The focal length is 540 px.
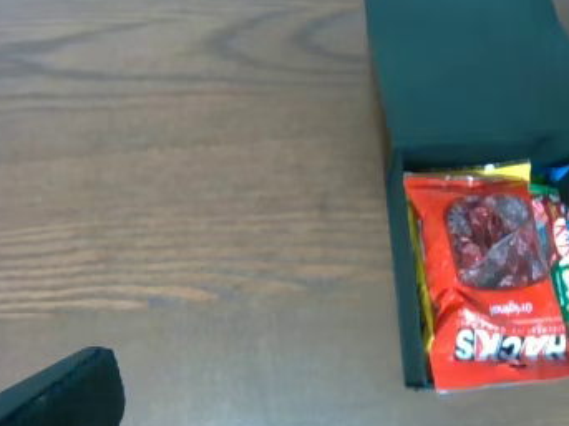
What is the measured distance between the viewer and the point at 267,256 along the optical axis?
482mm

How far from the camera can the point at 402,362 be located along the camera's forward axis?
44.3 centimetres

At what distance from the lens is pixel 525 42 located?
0.48 meters

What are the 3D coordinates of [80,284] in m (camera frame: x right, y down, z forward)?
(-0.171, 0.060, 0.493)

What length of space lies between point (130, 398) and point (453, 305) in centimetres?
27.0

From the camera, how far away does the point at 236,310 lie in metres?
0.47

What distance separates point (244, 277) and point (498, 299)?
21.5 cm

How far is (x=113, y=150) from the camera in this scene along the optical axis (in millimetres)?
528

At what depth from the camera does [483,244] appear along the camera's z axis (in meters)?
0.38

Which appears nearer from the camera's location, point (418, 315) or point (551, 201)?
point (418, 315)

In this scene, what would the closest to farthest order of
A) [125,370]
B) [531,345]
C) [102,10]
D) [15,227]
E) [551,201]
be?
[531,345] → [551,201] → [125,370] → [15,227] → [102,10]

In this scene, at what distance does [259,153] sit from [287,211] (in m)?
0.06

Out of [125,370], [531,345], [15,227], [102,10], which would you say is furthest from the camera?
[102,10]

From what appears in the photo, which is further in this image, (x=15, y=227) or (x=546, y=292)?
(x=15, y=227)

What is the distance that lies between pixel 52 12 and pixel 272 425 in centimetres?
46.2

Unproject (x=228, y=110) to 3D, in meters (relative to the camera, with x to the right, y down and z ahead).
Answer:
(-0.052, -0.099, 0.528)

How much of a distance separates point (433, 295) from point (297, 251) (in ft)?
0.47

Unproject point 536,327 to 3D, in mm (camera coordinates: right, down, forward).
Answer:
(180, 82, 366)

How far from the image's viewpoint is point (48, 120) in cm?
54.4

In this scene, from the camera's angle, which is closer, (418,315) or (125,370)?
(418,315)

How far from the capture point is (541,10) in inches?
20.17

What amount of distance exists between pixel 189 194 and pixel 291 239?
0.334 ft

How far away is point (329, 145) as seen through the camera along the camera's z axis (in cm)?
50.6
